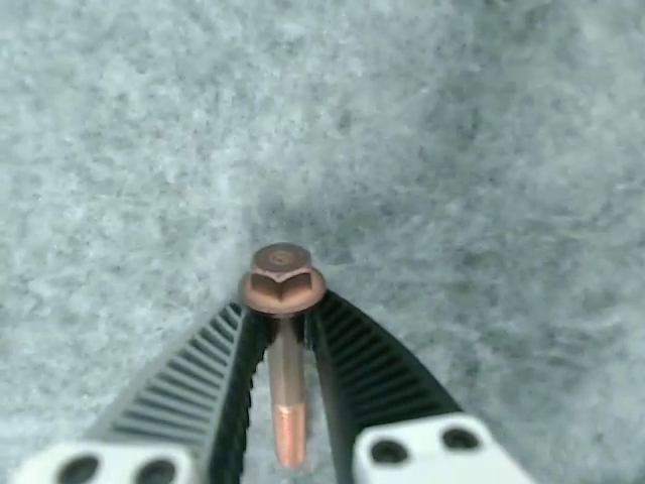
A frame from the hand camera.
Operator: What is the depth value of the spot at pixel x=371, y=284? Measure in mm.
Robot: ~138 mm
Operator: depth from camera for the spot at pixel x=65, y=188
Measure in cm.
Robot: ~12.8 cm
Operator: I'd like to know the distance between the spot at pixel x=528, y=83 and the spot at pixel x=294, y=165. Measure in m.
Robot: ~0.069 m
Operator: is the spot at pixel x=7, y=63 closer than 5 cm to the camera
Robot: no
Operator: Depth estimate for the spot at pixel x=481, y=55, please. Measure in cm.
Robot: ~12.6 cm
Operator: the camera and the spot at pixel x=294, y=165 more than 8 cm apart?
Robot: yes
